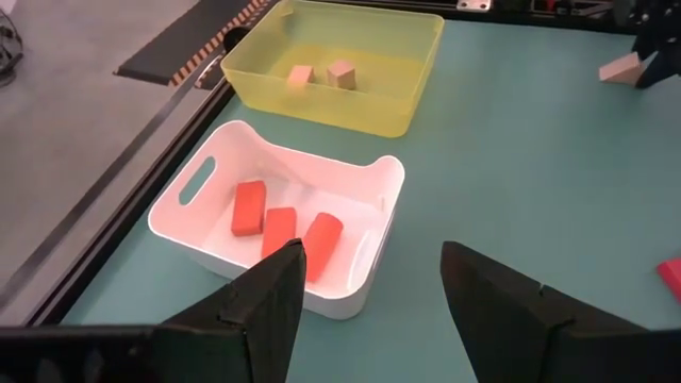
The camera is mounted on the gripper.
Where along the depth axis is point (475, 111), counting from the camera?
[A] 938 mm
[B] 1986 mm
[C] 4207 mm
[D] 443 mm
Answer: [D]
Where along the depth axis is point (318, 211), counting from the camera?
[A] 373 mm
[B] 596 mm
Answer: [A]
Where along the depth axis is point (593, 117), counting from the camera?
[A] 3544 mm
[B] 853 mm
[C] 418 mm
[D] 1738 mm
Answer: [C]
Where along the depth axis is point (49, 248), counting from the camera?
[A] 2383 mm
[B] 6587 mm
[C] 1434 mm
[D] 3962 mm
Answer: [C]
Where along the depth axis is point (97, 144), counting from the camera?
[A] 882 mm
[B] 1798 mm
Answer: [B]
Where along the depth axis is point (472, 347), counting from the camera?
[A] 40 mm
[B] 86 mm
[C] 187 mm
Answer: [B]
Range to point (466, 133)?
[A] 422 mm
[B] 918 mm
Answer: [A]
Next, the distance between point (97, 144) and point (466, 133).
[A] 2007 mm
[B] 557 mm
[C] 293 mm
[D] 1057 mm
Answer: [A]
